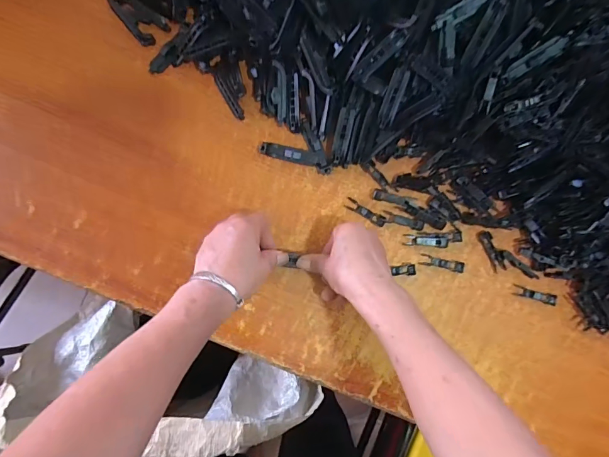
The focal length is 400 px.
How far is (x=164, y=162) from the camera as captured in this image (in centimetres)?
49.1

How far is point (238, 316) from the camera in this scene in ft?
1.602

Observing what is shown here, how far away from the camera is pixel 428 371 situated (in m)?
0.325

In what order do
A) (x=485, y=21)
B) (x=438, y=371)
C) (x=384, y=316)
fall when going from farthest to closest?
(x=485, y=21) → (x=384, y=316) → (x=438, y=371)

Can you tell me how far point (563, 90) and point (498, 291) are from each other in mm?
244

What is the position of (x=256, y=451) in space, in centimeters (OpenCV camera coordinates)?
(-12.8, 59.1, 105.6)

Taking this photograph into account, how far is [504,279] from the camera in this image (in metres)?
0.504

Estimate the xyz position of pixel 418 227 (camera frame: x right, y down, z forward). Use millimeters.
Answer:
(142, -1, 497)

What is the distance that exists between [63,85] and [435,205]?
1.602 feet

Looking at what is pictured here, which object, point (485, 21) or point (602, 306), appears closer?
point (485, 21)

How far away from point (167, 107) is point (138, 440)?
0.371 metres

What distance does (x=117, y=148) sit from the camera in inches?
19.21

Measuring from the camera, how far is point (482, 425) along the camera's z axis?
29.2cm

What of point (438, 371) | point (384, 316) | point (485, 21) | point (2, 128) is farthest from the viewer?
point (2, 128)

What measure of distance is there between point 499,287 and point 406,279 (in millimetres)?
120

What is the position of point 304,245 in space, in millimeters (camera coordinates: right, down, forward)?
(0, 21, 499)

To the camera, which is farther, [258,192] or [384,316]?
[258,192]

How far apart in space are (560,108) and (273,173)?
0.335 meters

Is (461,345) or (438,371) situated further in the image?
(461,345)

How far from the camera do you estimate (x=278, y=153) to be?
490mm

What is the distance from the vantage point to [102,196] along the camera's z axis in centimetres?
48.5

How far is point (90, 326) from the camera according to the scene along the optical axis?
0.552 metres

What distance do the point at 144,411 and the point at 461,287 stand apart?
384 millimetres
